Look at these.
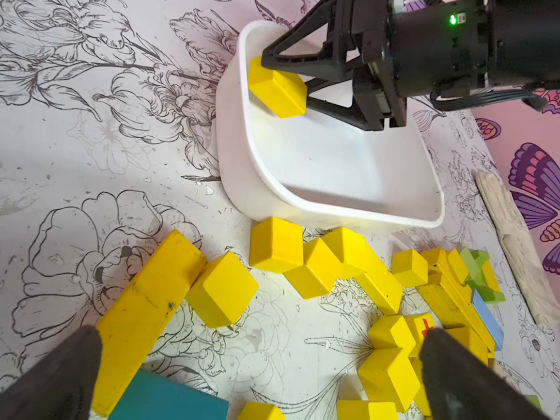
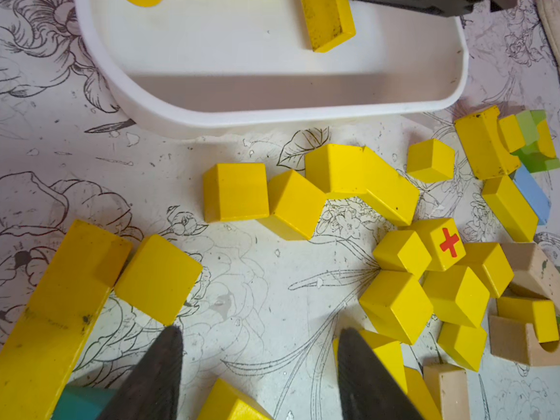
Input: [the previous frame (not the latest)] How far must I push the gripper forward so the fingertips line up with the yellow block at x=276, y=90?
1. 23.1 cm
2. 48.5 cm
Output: 1
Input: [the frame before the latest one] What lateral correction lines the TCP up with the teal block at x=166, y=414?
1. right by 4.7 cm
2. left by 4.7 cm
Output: 2
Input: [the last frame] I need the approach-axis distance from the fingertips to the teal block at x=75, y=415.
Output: 1.9 cm
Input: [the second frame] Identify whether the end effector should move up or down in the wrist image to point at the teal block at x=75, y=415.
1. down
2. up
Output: 1
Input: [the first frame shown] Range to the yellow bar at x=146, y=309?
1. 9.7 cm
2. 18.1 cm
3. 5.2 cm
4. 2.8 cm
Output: 2
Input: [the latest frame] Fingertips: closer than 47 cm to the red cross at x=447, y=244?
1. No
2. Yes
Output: 2
